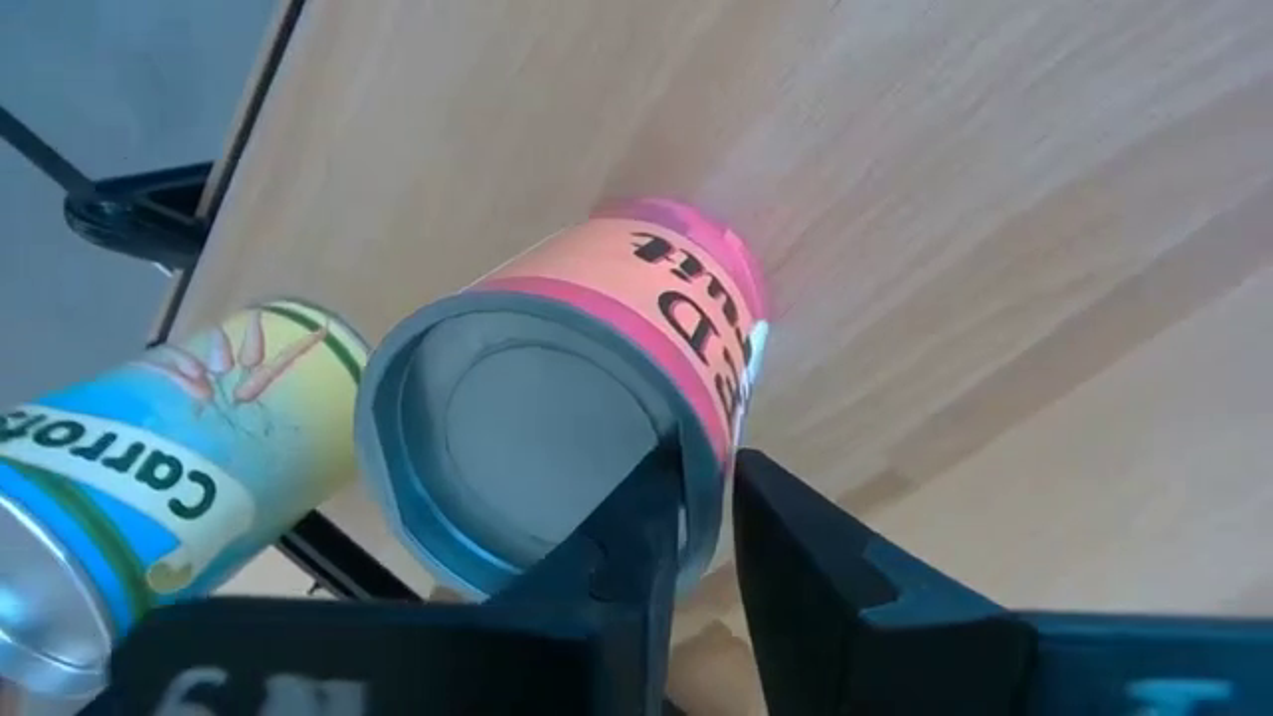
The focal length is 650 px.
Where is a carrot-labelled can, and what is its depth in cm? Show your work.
Pixel: (170, 460)
Edges: (79, 385), (234, 572)
Span in pixels = sqrt((234 - 79)^2 + (572 - 385)^2) = 243 px
True span: about 5.9 cm
Distance from the camera = focal length * true span / span in pixels = 650 * 5.9 / 243 = 15.8 cm
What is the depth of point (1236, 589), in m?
0.214
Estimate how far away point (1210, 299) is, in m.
0.181
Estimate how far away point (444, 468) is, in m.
0.122
